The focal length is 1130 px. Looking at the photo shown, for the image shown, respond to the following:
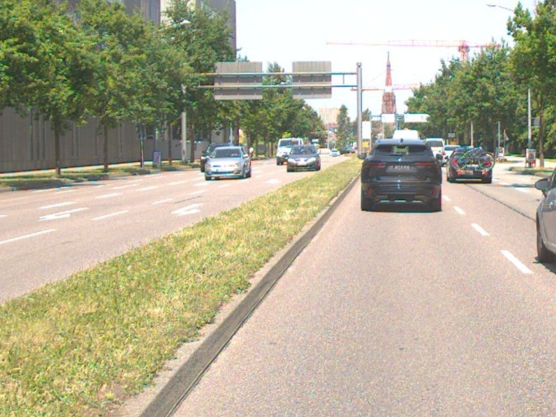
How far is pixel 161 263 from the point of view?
12.3 meters

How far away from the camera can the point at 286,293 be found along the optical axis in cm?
1181

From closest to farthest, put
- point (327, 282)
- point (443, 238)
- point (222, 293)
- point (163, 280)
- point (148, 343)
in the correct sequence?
point (148, 343) → point (222, 293) → point (163, 280) → point (327, 282) → point (443, 238)

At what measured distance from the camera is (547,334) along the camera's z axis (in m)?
9.20

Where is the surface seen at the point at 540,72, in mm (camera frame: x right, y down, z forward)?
(13594, -6723, 57384)

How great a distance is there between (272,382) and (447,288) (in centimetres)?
519

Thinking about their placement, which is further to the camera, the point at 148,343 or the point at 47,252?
the point at 47,252

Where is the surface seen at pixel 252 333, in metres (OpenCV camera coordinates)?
(-0.20, 0.97, 9.39)

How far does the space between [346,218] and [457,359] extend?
15.8 m

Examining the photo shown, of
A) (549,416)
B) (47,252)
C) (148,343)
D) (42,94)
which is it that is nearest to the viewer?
(549,416)

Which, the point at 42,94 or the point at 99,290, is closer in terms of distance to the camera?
the point at 99,290

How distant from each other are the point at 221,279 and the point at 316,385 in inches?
150

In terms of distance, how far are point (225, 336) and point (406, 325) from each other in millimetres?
1853

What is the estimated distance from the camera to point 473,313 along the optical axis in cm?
1044

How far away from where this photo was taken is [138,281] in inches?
426

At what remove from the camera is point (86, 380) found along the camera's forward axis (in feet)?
21.7

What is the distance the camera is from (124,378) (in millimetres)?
6599

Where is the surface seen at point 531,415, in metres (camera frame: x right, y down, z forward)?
(1.47, 1.15, 6.48)

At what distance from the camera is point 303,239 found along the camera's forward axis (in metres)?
16.8

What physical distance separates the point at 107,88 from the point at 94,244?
168 ft

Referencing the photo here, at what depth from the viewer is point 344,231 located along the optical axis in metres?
20.3

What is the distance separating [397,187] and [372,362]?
57.7 ft

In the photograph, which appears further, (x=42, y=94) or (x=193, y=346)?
(x=42, y=94)
